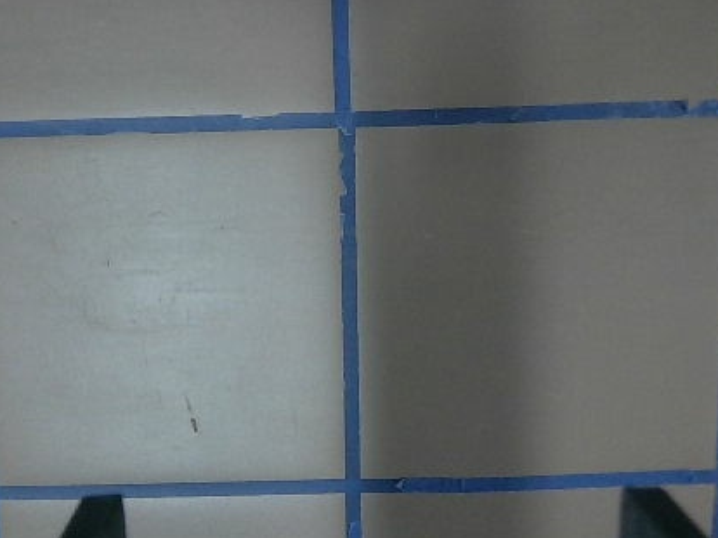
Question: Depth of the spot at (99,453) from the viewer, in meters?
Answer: The spot at (99,453) sits about 0.527m away.

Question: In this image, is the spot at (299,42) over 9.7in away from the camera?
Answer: yes

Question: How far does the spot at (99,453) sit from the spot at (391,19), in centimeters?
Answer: Straight line: 33.4cm.

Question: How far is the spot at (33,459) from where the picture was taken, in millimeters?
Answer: The spot at (33,459) sits about 525mm away.

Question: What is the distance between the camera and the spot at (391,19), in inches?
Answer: 18.8in from the camera.

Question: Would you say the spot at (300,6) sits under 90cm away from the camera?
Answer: yes

